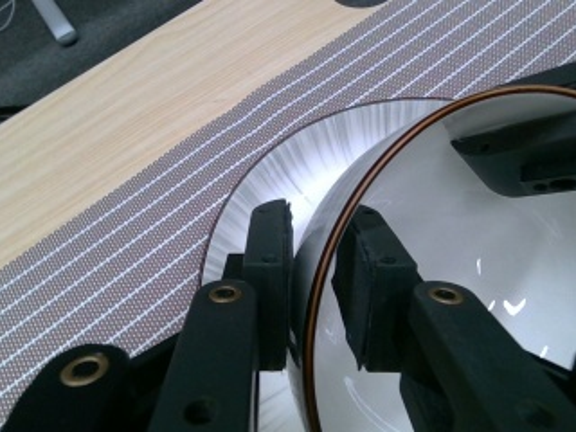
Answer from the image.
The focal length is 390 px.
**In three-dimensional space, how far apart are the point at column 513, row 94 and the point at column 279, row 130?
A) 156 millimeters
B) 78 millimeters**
A

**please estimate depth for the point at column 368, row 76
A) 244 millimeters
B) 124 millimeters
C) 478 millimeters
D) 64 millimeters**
A

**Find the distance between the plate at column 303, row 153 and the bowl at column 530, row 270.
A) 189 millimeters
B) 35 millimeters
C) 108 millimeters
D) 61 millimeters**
C

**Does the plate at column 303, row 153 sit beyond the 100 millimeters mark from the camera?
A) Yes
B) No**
A

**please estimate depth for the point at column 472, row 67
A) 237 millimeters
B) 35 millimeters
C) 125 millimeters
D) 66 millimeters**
A

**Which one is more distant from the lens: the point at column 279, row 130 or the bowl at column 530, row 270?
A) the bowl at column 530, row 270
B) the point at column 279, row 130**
B

